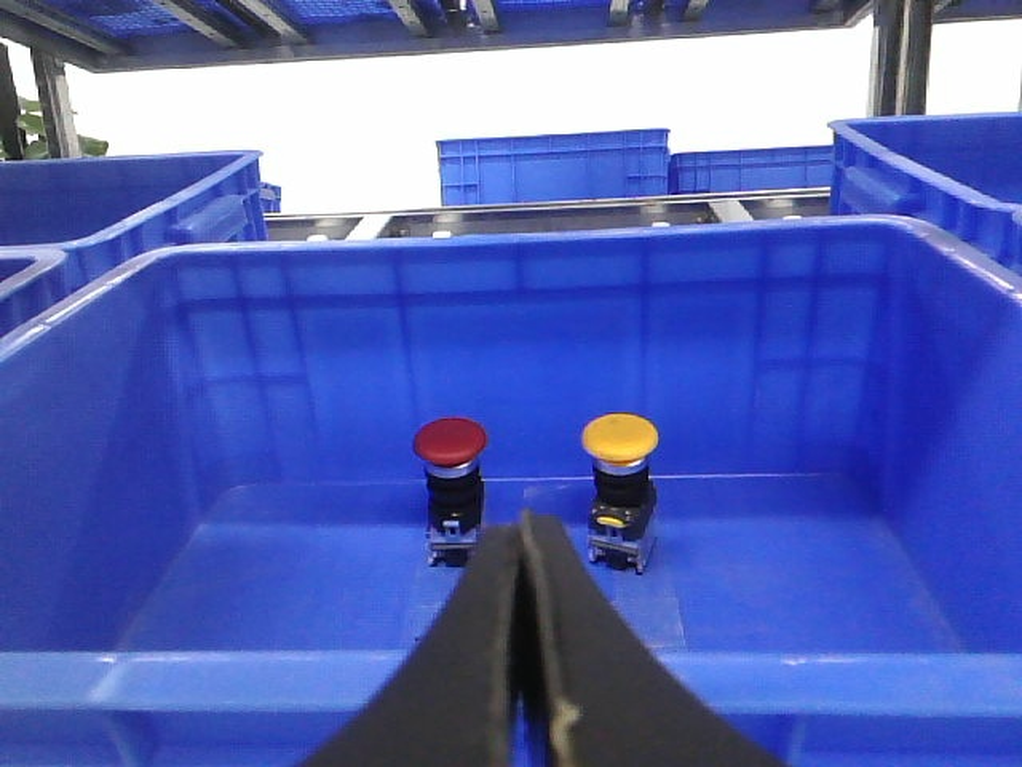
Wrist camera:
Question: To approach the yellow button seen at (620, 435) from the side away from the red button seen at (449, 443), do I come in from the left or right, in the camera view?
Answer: right

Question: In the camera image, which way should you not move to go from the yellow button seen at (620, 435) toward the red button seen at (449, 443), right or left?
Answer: right

